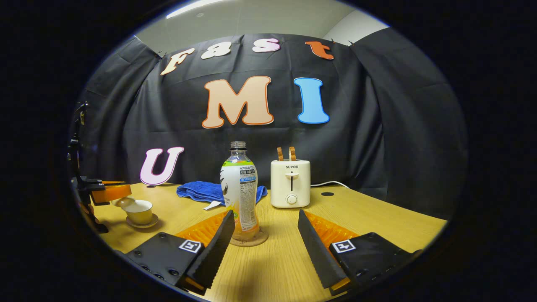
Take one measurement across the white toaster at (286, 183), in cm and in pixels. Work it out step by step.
True span: about 13.3 cm
Opposite edges: (270, 183), (310, 183)
Apparent span = 310 - 270 = 40 px
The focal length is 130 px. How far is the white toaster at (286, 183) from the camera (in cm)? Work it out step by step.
Distance from the camera = focal length * true span / apparent span = 130 * 13.3 / 40 = 43.2 cm
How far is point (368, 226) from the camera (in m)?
0.22
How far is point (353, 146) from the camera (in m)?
0.69
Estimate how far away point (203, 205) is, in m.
0.43
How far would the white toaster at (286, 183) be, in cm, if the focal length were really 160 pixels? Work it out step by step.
Distance from the camera = focal length * true span / apparent span = 160 * 13.3 / 40 = 53.2 cm
